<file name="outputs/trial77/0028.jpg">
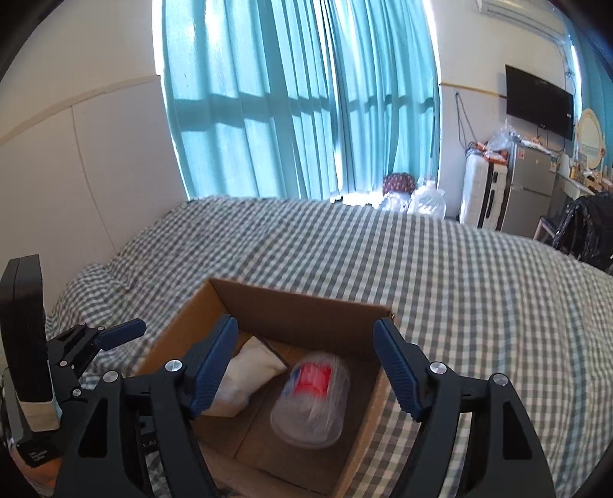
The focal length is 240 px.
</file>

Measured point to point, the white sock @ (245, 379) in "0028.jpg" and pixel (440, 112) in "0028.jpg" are 210 cm apart.
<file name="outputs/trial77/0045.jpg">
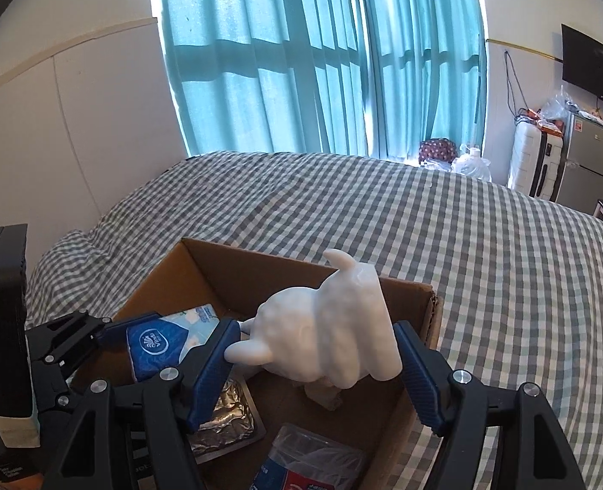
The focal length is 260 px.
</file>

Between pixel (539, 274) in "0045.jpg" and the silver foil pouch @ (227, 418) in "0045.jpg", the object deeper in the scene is pixel (539, 274) in "0045.jpg".
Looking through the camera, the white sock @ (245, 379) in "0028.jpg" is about 23 cm away.
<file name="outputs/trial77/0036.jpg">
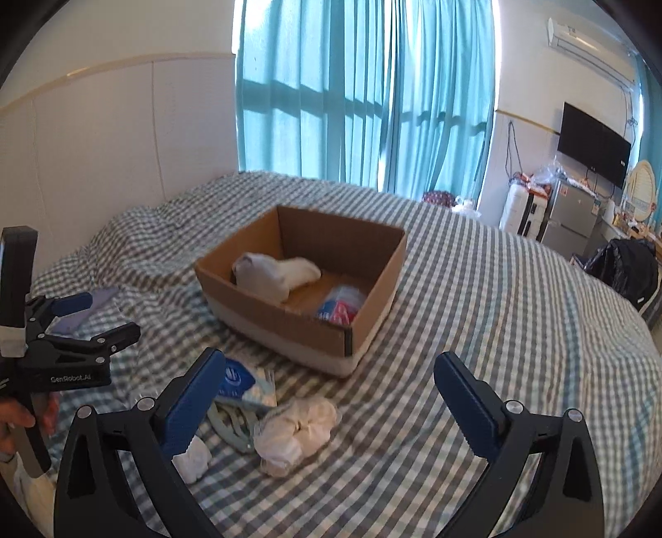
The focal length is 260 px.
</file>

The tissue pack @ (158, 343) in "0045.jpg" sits 15 cm from the camera.
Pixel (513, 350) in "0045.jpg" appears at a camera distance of 17 cm.
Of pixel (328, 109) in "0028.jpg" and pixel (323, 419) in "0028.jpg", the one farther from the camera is pixel (328, 109) in "0028.jpg".
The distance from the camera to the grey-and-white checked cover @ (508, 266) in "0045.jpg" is 23 cm.
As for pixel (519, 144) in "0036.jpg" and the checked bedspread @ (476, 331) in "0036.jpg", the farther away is pixel (519, 144) in "0036.jpg".
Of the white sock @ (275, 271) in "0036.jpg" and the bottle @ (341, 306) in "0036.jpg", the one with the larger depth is the white sock.
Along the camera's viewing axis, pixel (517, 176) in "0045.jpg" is 116 cm out.
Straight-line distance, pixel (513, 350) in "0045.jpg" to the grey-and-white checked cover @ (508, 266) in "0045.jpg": 11 cm.
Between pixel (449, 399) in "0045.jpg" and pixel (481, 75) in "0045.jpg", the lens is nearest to pixel (449, 399) in "0045.jpg".
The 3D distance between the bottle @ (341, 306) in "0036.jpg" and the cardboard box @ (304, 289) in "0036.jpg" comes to 12 cm.
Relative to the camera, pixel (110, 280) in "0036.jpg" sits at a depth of 38 cm.
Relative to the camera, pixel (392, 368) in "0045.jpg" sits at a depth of 8 cm.
